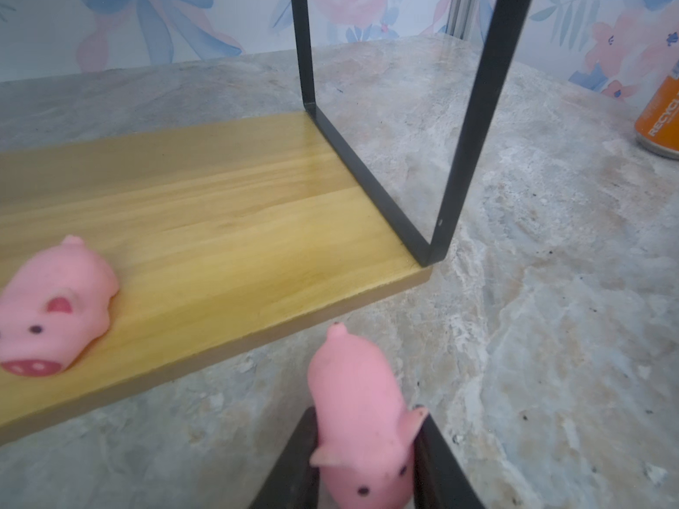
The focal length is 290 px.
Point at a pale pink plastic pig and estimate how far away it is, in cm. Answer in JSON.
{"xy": [48, 314], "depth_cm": 10.2}
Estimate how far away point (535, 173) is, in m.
0.247
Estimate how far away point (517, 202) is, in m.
0.219
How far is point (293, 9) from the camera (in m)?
0.225
